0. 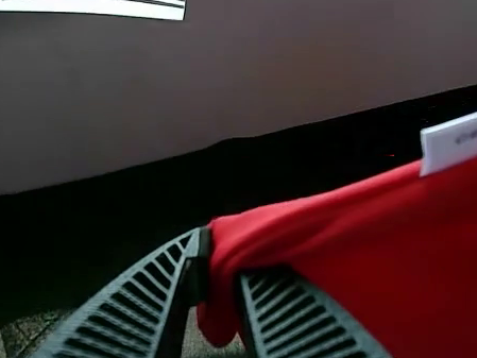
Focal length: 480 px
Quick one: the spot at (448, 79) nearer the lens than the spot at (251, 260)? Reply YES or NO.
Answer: NO.
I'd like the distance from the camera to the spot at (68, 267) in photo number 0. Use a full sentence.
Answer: The z-distance from the camera to the spot at (68, 267) in photo number 0 is 55.0 cm.
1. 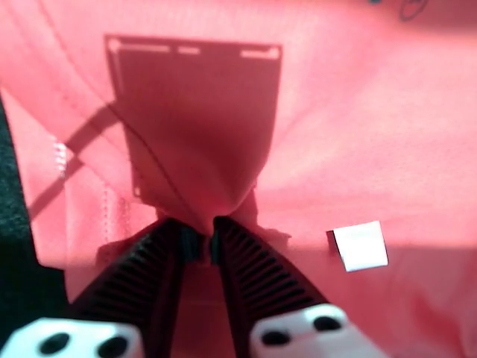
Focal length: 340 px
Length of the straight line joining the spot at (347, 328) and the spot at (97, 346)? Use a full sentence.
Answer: distance from the spot at (347, 328) to the spot at (97, 346) is roughly 5.2 cm
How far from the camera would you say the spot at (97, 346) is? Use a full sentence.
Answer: The distance from the camera to the spot at (97, 346) is 6.8 cm.
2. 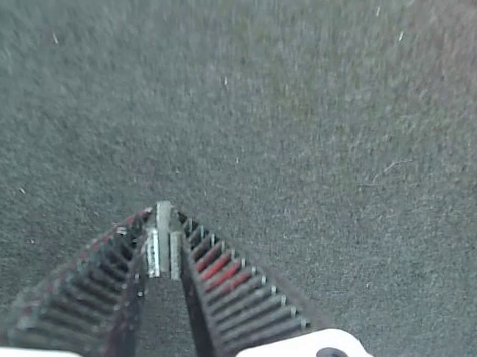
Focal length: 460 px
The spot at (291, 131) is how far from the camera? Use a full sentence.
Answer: Looking through the camera, the spot at (291, 131) is about 16.8 cm away.
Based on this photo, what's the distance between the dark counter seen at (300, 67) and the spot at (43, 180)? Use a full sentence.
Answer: Measured point to point, the dark counter seen at (300, 67) and the spot at (43, 180) are 10.5 cm apart.
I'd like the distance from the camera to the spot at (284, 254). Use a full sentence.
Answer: The spot at (284, 254) appears at a camera distance of 19.2 cm.
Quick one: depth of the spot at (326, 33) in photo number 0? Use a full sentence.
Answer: The spot at (326, 33) in photo number 0 appears at a camera distance of 50.3 cm.
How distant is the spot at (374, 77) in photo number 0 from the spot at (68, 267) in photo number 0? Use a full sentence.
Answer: The estimated distance from the spot at (374, 77) in photo number 0 to the spot at (68, 267) in photo number 0 is 40.6 cm.
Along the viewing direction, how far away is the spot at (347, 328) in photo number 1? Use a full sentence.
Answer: Relative to the camera, the spot at (347, 328) in photo number 1 sits at a depth of 7.4 cm.
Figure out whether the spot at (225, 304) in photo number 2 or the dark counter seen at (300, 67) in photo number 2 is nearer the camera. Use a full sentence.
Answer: Comparing how far the dark counter seen at (300, 67) in photo number 2 and the spot at (225, 304) in photo number 2 are from the camera, the nearer is the spot at (225, 304) in photo number 2.
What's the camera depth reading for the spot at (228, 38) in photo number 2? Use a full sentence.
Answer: The depth of the spot at (228, 38) in photo number 2 is 15.1 cm.
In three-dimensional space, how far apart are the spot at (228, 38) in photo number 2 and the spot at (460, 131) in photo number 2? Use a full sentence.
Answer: The spot at (228, 38) in photo number 2 and the spot at (460, 131) in photo number 2 are 9.2 cm apart.
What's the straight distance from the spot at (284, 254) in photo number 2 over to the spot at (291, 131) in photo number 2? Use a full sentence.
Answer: A string stretched from the spot at (284, 254) in photo number 2 to the spot at (291, 131) in photo number 2 would measure 5.4 cm.
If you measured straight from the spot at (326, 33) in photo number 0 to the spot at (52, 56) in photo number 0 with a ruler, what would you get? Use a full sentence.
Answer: Going straight from the spot at (326, 33) in photo number 0 to the spot at (52, 56) in photo number 0 covers 29.2 cm.
